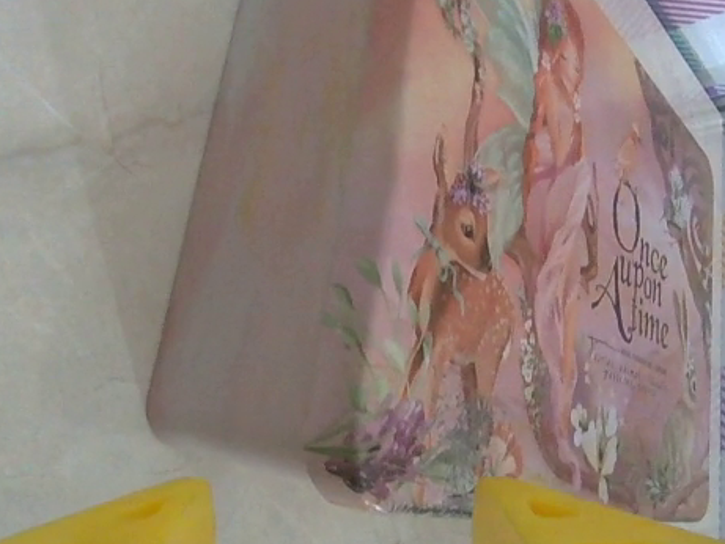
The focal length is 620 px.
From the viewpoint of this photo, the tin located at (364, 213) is 13 cm away.
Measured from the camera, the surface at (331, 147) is 15 cm away.
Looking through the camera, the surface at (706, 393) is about 29 cm away.
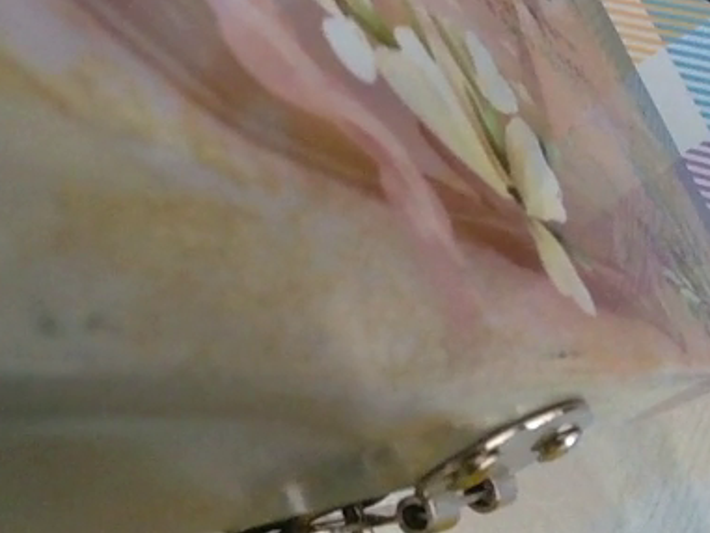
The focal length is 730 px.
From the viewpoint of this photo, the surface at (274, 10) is 6 cm away.
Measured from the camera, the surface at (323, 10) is 7 cm away.
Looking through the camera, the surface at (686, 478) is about 36 cm away.
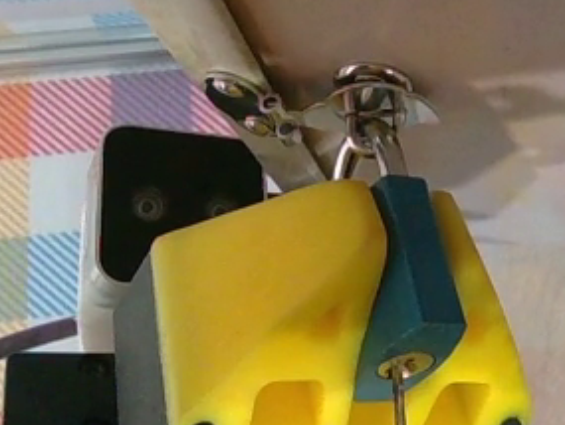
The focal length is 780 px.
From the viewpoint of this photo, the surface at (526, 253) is 45 cm away.
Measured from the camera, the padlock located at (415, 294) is 10 cm away.
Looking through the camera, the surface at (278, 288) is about 11 cm away.
